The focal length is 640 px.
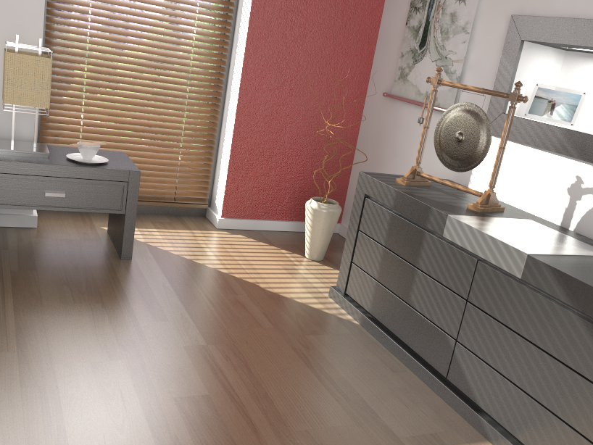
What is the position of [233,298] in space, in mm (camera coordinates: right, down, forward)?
(-270, 330, 2772)

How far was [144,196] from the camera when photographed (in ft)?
12.2

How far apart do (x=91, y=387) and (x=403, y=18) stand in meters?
2.58

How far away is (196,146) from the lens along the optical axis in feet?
12.3

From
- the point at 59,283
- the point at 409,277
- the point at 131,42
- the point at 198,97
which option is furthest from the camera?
the point at 198,97

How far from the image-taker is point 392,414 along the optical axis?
2.07 m

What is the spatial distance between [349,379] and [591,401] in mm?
824

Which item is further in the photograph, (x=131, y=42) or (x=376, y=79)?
(x=376, y=79)

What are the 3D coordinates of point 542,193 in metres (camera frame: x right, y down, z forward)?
(1.01, -0.12, 2.60)

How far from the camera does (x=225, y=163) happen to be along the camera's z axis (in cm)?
370

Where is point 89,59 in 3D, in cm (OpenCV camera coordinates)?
(-108, -85, 341)

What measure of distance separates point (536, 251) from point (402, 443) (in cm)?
72

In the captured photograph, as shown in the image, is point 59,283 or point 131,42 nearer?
point 59,283

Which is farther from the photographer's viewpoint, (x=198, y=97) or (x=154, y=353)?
(x=198, y=97)

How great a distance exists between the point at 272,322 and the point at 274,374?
1.41 feet

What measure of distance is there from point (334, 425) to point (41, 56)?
6.79 feet

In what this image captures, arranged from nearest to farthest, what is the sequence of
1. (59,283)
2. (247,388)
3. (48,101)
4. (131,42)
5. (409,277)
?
(247,388)
(409,277)
(59,283)
(48,101)
(131,42)

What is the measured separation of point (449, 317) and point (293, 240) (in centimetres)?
163

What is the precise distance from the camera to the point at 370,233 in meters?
2.73

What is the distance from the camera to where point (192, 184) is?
3781 mm

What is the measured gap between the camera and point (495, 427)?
2.00 meters

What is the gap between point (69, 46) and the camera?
3298mm

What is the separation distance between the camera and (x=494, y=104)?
112 inches
